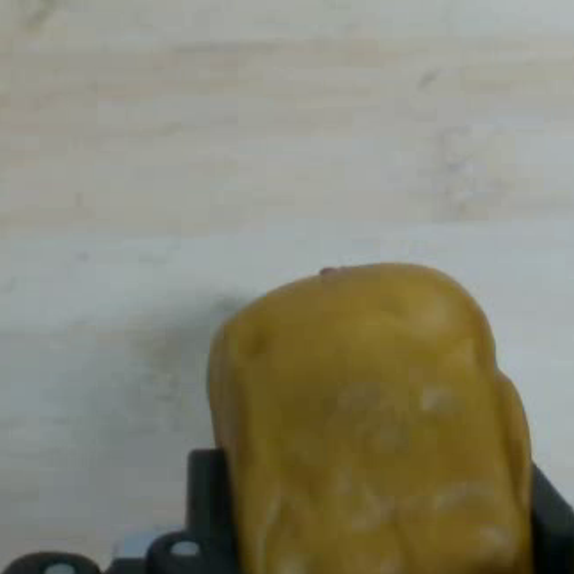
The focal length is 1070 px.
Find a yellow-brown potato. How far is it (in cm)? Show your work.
Location: (372, 430)
Endpoints: (232, 477), (529, 459)
Apparent span = sqrt((529 - 232)**2 + (477 - 459)**2) = 298 px
Physical span ~ 4.4 cm
Distance from the camera = focal length * physical span / apparent span = 1070 * 4.4 / 298 = 15.8 cm
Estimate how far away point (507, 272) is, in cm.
24.7
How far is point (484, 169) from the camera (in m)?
0.251
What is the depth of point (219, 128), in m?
0.250
